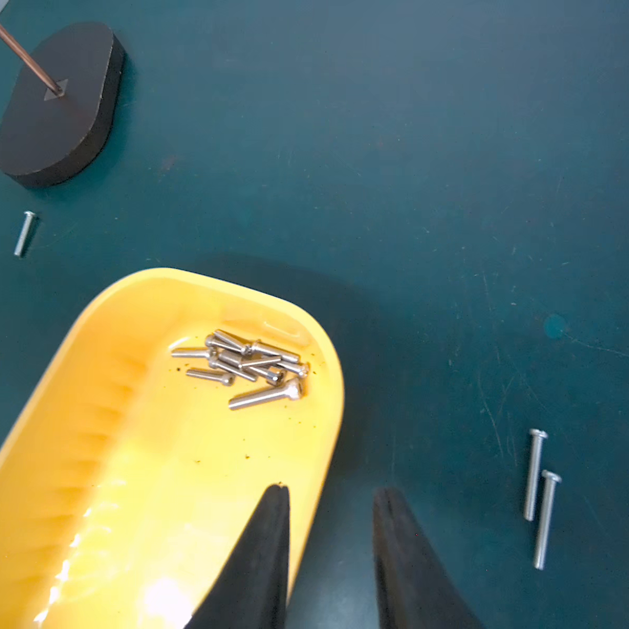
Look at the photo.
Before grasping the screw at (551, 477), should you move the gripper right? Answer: yes
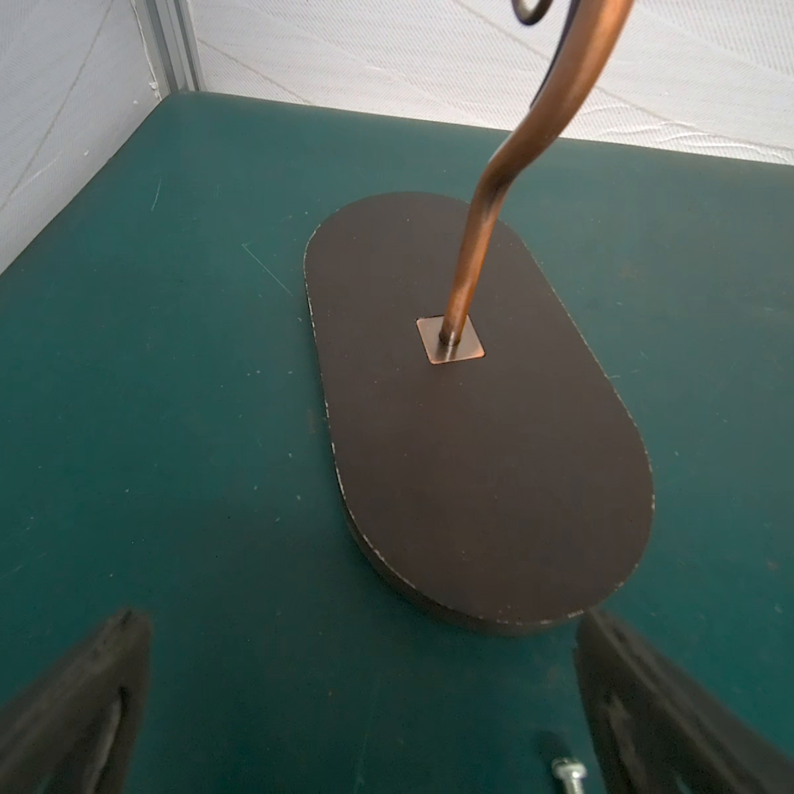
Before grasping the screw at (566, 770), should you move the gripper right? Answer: yes
